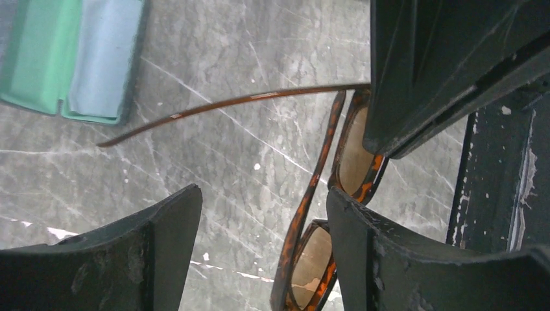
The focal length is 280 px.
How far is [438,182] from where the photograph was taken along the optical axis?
0.313 meters

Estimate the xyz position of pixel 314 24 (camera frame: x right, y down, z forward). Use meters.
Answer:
(0.047, -0.155, 0.325)

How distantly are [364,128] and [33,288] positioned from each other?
0.130m

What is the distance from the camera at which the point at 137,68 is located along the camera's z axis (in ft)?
1.039

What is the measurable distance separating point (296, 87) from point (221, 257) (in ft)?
0.677

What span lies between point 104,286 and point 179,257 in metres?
0.052

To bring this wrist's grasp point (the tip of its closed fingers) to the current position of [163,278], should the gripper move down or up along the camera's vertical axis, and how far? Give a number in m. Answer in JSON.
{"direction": "down", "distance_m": 0.026}

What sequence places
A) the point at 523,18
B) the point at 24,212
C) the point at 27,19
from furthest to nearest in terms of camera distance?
the point at 24,212, the point at 27,19, the point at 523,18

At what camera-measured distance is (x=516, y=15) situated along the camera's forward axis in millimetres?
75

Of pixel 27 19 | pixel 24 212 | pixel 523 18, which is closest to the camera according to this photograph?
pixel 523 18

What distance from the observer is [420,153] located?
0.316 m

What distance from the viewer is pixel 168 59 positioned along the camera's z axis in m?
0.320

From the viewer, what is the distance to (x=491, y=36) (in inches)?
3.21

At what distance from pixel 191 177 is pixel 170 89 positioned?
0.104m

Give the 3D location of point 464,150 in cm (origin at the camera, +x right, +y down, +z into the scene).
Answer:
(21.7, -0.8, 31.6)

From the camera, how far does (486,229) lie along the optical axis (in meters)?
0.308

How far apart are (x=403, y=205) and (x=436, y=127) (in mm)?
221

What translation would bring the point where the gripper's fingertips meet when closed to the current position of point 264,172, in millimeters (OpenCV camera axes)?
(-4, -1, 163)

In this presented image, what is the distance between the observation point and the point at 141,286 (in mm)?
83

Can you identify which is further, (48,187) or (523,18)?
(48,187)

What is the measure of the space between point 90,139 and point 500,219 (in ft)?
1.533

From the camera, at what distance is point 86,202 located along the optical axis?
30.7 centimetres

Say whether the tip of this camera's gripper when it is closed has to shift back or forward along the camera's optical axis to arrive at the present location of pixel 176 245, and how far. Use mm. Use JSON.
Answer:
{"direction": "back", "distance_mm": 38}

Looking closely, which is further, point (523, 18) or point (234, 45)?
point (234, 45)

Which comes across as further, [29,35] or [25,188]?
[25,188]

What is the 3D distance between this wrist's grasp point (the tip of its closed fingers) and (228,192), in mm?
168

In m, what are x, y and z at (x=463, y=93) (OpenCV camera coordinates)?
(0.068, -0.023, 0.099)
